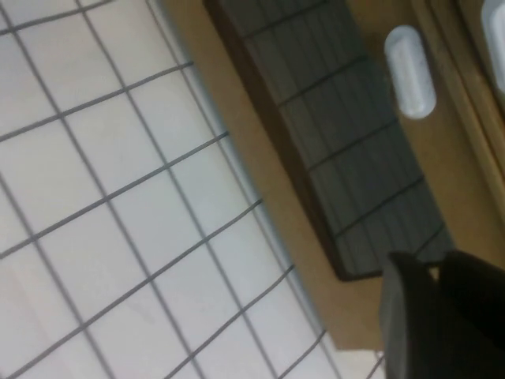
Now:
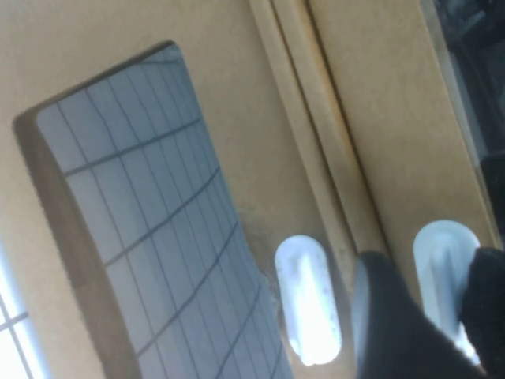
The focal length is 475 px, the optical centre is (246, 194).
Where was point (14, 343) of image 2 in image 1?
[220, 150]
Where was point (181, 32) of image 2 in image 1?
out of view
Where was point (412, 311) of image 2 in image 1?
on the gripper
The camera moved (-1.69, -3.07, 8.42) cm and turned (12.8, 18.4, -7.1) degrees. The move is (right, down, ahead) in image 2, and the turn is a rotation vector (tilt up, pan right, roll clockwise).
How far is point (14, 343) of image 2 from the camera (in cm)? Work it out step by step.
Match in image 1: (220, 150)
Lens distortion: small
With the camera's turn undone = (220, 150) rotated by (-12.8, -18.4, 7.1) degrees = (57, 245)
Disparity in y = 245 - 343 = -98 px
Pixels from centre = 245 - 194 = 51 px
Depth = (focal length × move down - pixels from centre × move ahead) / disparity = (475 × (-3.07) - 51 × 8.42) / (-98) = (-1458.25 - 429.42) / (-98) = -1887.67 / (-98) = 19.3 cm
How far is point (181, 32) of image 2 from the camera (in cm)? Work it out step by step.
Match in image 1: out of view, so can't triangulate
Depth by eye ≈ 14.0 cm
